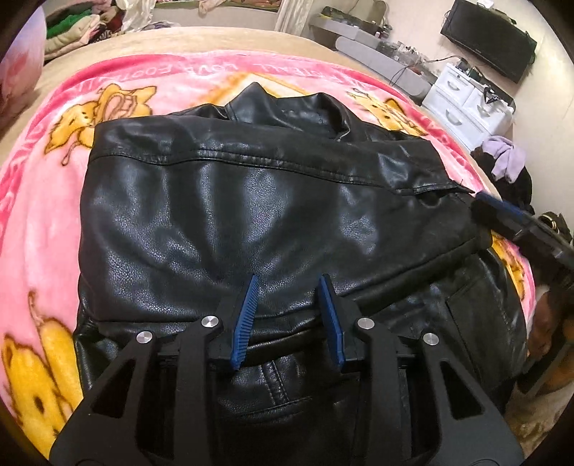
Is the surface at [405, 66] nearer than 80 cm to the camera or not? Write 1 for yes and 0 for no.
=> 0
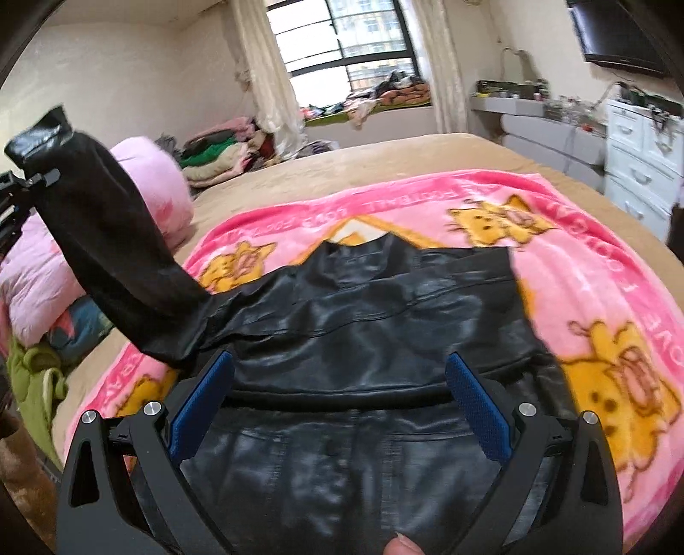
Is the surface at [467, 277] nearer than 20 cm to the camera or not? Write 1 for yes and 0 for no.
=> 0
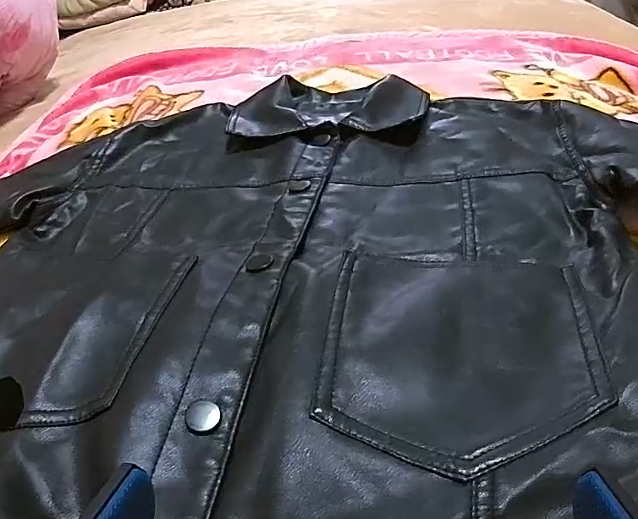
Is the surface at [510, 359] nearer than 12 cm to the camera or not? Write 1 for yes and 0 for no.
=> 0
